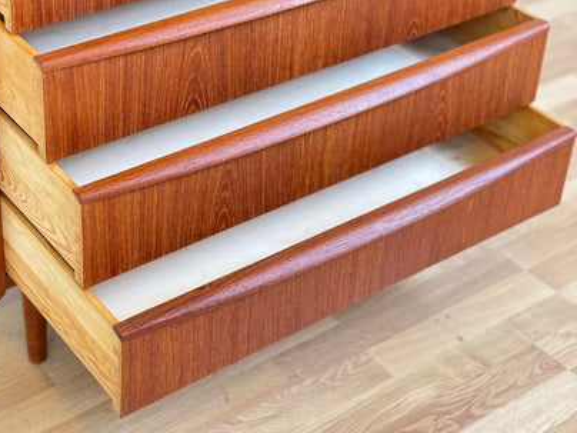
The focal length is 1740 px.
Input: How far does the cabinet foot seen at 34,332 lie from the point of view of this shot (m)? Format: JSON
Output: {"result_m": 2.63}
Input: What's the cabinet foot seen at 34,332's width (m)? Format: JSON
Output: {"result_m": 0.03}
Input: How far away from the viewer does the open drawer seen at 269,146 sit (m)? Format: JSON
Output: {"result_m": 2.38}
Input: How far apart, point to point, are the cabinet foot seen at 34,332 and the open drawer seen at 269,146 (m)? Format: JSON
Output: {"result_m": 0.52}
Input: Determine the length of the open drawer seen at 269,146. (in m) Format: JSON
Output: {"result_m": 0.75}
